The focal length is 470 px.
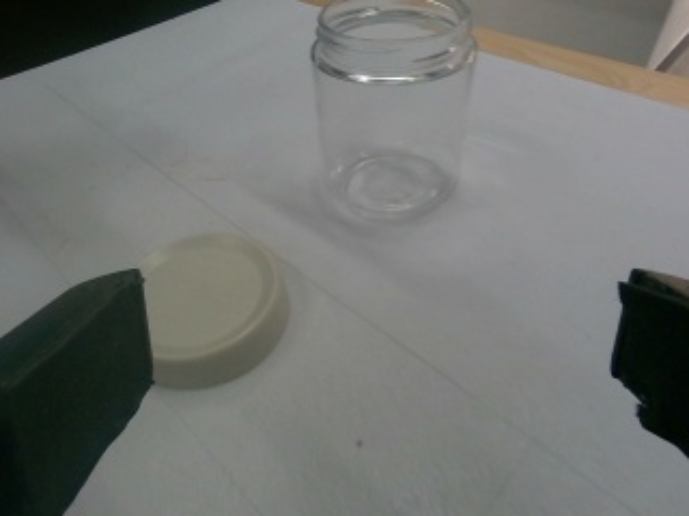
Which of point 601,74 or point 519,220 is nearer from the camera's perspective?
point 519,220

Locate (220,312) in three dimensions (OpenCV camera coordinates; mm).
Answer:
(-58, 26, 218)

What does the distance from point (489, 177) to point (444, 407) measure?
0.167 meters

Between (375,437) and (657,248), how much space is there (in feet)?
0.607

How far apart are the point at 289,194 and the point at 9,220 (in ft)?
0.605

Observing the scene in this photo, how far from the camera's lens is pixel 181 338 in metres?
0.208

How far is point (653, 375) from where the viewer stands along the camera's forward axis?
81 millimetres

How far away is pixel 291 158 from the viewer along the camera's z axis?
1.102 ft

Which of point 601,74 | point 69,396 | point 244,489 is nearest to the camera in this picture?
point 69,396

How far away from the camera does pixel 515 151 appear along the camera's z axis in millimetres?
323

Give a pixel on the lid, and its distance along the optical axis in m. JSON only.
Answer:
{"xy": [209, 310], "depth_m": 0.219}

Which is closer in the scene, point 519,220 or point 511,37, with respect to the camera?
point 519,220

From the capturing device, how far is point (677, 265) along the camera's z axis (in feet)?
0.800

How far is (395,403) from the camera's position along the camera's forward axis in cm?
20.1

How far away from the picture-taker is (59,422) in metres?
0.064

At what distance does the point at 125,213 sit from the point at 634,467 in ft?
0.983

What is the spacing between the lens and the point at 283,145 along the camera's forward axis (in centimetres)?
34.8

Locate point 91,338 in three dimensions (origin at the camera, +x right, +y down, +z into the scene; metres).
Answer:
(-0.039, 0.012, 0.071)
